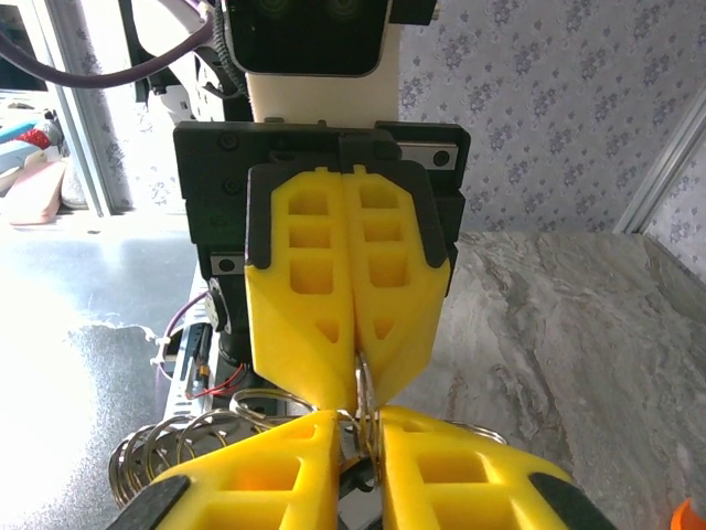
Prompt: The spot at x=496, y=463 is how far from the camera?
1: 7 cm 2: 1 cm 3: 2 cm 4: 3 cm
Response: 1

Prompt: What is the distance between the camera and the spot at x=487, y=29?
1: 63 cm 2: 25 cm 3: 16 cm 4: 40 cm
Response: 1

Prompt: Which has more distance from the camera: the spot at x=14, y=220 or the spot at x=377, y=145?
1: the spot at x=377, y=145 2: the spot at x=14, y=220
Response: 2

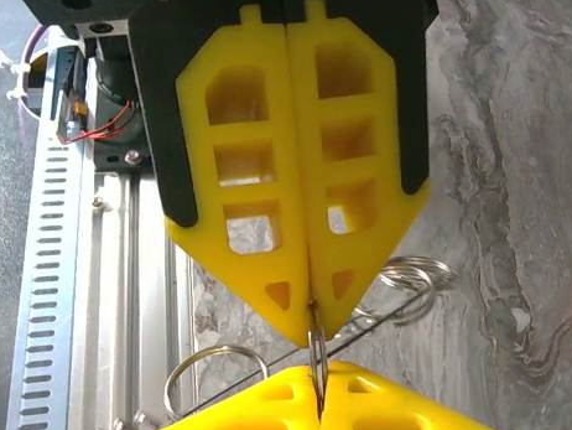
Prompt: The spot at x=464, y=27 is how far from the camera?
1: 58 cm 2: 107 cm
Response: 1

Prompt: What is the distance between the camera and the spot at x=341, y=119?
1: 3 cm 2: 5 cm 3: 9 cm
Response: 3

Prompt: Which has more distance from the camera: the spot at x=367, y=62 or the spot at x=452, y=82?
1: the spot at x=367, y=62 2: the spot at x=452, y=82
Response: 2

